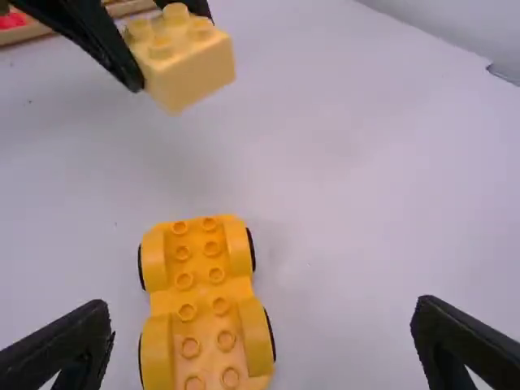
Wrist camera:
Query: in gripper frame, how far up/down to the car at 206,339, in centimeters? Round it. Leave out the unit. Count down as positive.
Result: 5
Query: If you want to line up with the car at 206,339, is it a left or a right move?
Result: left
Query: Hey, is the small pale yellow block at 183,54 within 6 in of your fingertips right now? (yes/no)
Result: Yes.
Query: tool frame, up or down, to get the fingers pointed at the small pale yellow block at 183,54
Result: up
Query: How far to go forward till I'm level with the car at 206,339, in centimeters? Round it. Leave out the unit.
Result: 3
